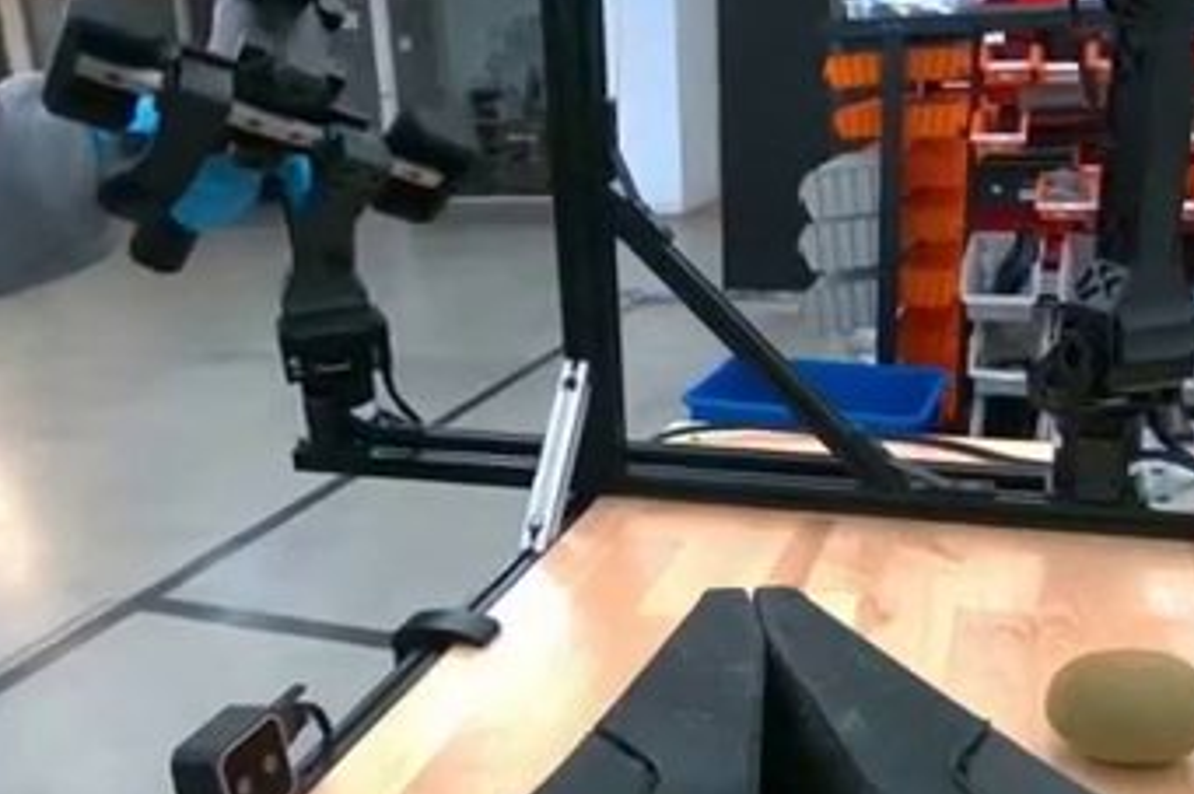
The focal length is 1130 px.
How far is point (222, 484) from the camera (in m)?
3.402
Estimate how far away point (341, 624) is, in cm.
252.0
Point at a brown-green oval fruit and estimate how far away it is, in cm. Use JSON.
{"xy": [1132, 701], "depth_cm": 50.8}
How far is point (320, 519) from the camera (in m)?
3.110
